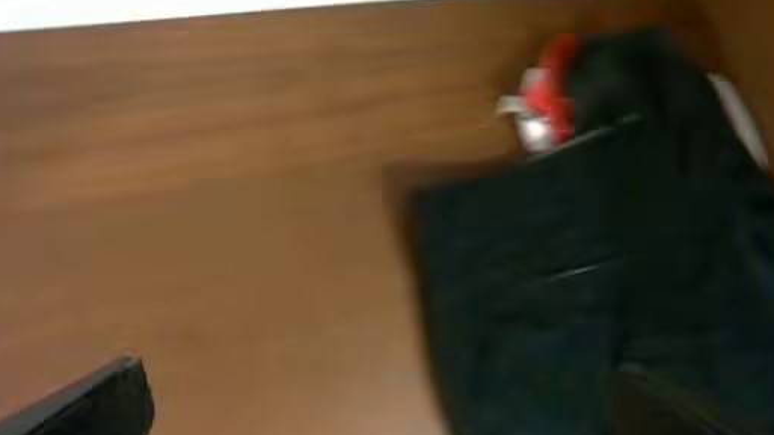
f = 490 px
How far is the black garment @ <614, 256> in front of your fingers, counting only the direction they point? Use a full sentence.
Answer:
The approach depth from the fingertips to the black garment @ <614, 256> is about 28.0 centimeters.
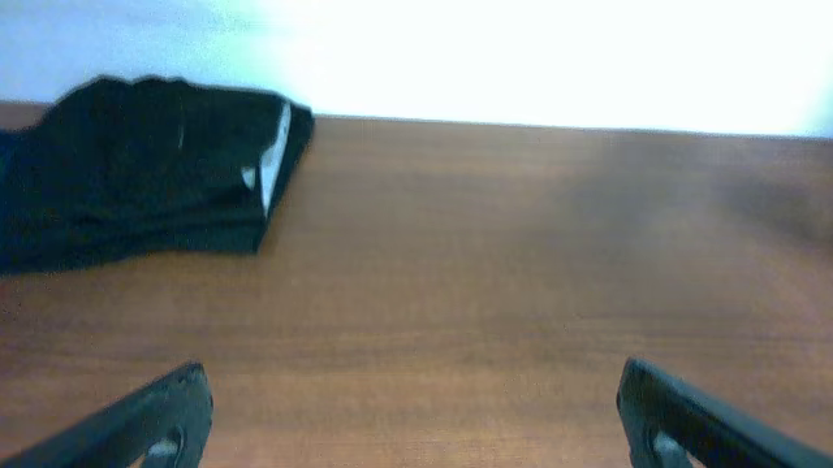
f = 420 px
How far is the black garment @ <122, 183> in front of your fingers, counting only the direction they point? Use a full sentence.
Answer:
The approach depth from the fingertips to the black garment @ <122, 183> is about 31.9 centimeters.
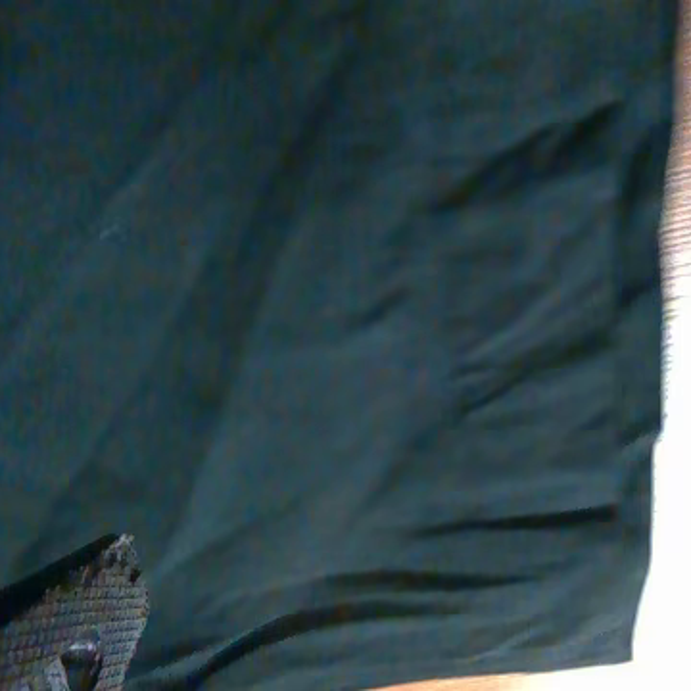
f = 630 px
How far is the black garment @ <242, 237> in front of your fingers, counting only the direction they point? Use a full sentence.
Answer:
The approach depth from the fingertips to the black garment @ <242, 237> is about 10.5 centimeters.
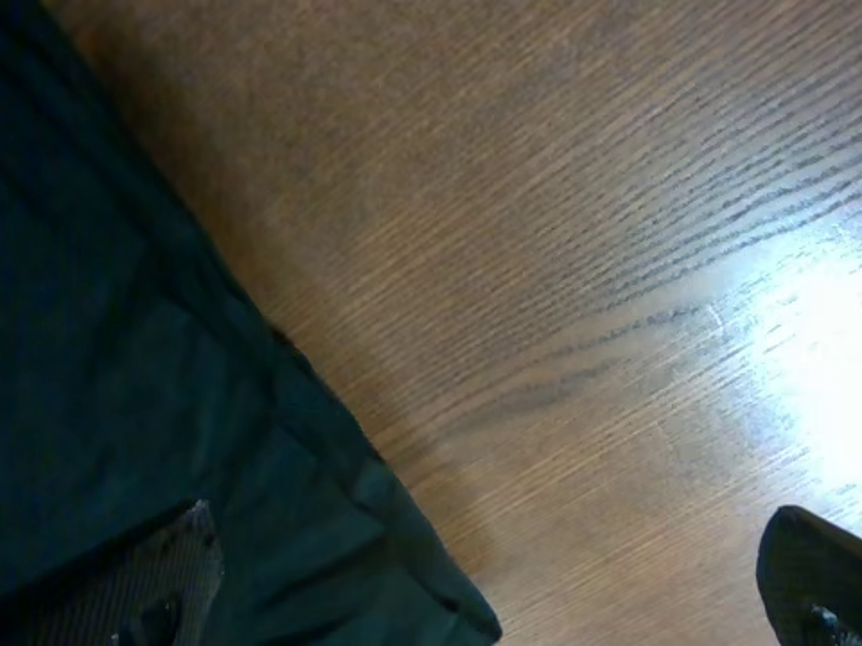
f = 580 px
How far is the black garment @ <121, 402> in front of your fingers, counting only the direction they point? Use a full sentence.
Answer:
The approach depth from the fingertips to the black garment @ <121, 402> is about 8.7 centimeters.
